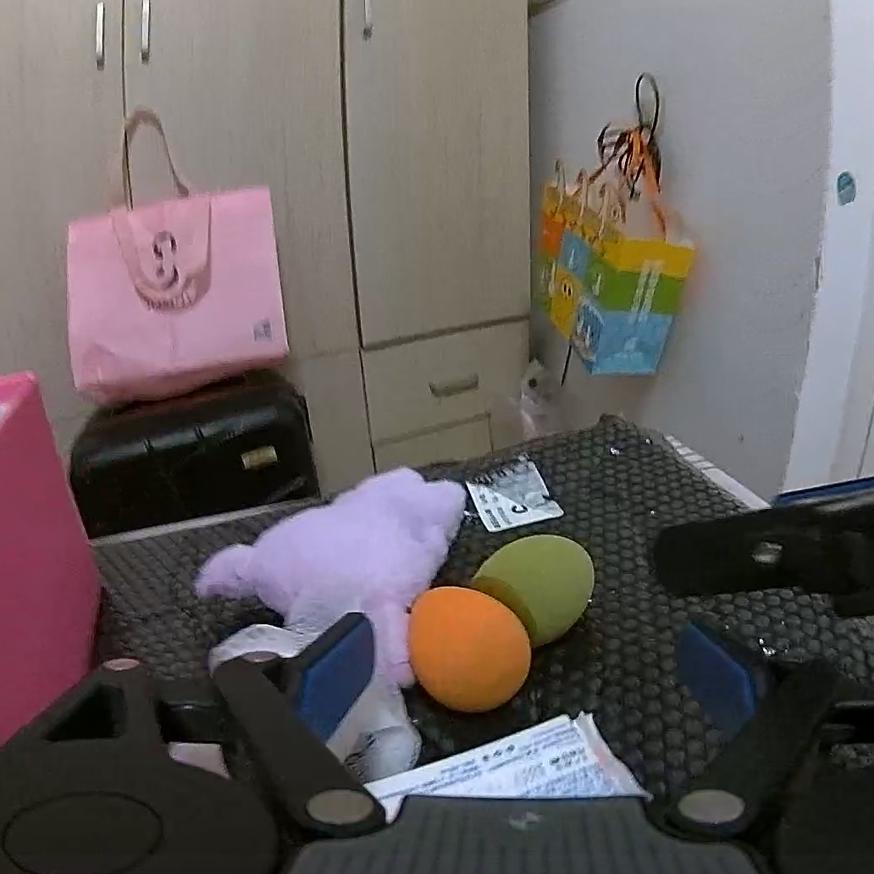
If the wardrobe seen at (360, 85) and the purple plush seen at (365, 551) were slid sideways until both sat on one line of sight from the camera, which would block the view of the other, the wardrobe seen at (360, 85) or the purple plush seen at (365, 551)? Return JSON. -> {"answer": "the purple plush"}
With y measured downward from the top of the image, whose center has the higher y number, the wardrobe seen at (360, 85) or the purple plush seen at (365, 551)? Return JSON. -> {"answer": "the purple plush"}
